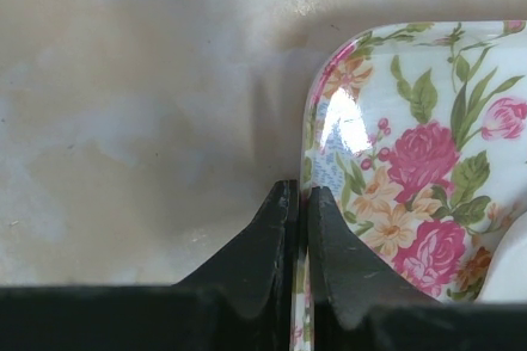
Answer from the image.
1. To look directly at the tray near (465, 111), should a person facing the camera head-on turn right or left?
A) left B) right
A
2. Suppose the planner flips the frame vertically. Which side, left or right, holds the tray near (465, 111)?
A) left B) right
B
